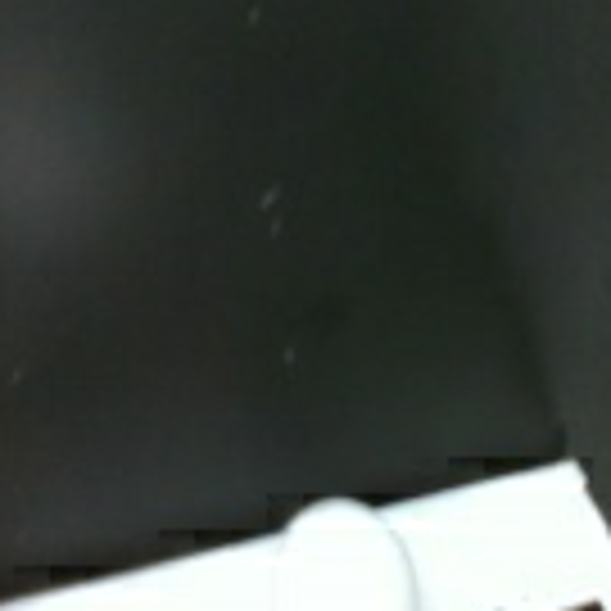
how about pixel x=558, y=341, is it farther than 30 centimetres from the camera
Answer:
No.
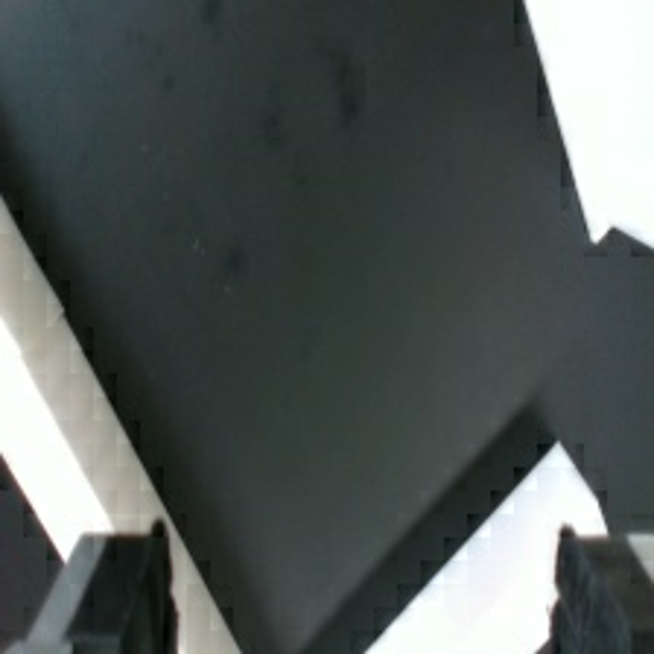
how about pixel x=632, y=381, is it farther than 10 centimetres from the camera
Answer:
Yes.
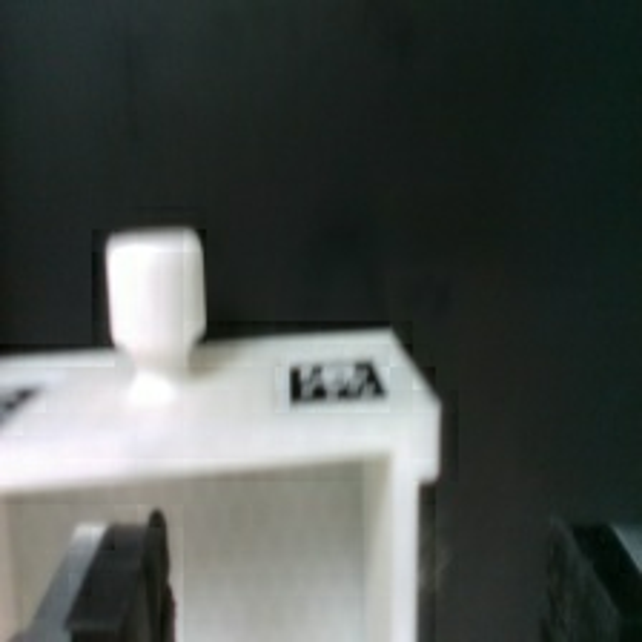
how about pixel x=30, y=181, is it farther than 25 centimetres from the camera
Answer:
No.
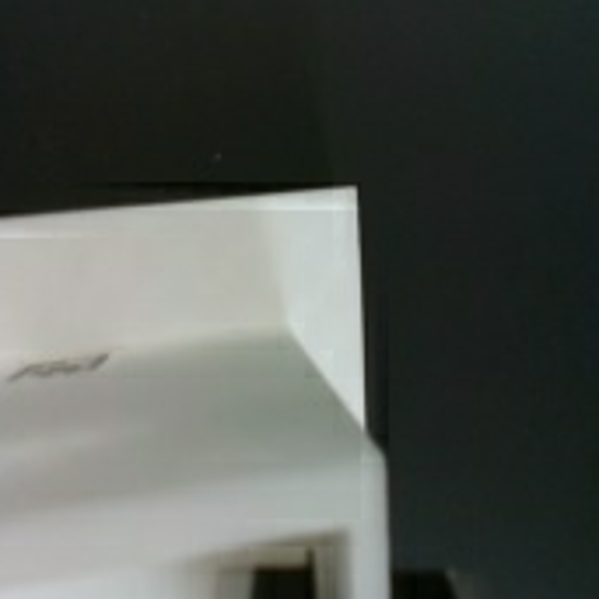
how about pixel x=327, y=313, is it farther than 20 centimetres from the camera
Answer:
No.
